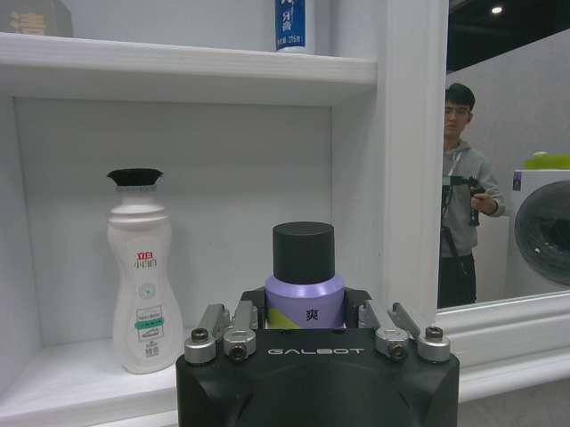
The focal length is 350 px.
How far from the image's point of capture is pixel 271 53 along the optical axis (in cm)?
22.9

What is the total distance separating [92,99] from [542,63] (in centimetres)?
256.2

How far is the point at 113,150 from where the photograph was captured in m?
0.287

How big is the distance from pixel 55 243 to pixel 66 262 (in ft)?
0.060

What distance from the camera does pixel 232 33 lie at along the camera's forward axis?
0.941 ft

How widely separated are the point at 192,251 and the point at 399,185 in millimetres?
187

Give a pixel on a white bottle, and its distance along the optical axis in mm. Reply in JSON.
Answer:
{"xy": [142, 276], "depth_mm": 240}

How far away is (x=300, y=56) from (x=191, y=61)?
0.072 meters

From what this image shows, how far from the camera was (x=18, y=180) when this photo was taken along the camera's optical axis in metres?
0.267

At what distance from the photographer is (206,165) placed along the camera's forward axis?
0.309 meters

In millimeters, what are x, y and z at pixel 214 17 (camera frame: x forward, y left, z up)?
(282, 59, 165)

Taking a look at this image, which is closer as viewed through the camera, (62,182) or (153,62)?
(153,62)

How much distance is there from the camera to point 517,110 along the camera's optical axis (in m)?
2.142

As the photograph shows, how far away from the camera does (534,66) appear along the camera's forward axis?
2.083 m

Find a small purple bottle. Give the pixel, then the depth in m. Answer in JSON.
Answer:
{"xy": [305, 293], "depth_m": 0.176}

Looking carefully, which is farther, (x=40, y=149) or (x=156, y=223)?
(x=40, y=149)

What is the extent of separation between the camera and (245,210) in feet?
1.064

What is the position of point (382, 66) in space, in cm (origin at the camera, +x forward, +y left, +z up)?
(23.2, -6.4, 10.2)

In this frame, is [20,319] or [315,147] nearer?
[20,319]
